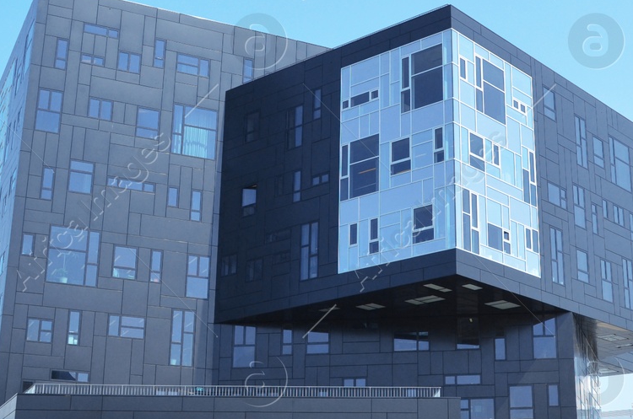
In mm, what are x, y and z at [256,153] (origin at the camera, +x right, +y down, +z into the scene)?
(-3058, -2924, 52634)

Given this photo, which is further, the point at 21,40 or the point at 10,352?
the point at 21,40

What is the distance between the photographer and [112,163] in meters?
50.7

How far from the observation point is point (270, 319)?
50400mm

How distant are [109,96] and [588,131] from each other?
2496cm

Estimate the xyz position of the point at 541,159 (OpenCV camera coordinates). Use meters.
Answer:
(10.98, -2.44, 48.27)

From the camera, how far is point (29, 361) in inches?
1853

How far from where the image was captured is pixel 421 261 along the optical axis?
140 ft

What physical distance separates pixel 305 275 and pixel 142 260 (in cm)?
824

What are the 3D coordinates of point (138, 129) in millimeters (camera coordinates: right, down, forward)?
(-8812, -4021, 51705)

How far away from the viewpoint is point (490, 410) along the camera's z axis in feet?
156

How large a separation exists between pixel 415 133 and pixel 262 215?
10241mm

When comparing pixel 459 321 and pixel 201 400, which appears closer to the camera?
pixel 201 400

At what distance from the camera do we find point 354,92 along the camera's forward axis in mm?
48379

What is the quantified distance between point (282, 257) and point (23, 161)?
42.6 feet

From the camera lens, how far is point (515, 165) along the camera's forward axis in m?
46.2

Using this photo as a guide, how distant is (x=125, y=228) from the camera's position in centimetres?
5021

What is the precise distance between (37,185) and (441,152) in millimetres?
19466

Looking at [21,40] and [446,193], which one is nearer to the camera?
[446,193]

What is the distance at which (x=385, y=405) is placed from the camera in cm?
4334

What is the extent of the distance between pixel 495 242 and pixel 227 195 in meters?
15.7
